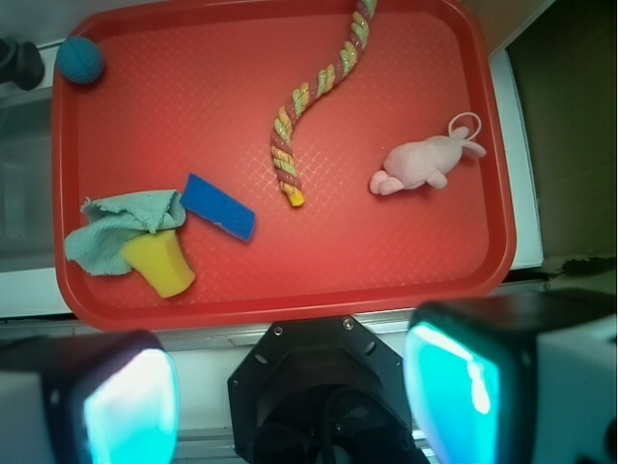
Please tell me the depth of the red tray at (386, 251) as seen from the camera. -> 31.3 cm.
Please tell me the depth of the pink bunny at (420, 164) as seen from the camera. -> 28.9 cm.
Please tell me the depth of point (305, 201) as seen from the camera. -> 31.5 cm.
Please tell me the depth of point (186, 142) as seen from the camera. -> 31.7 cm.
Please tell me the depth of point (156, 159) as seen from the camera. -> 31.5 cm.
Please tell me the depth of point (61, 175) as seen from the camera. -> 30.0 cm.
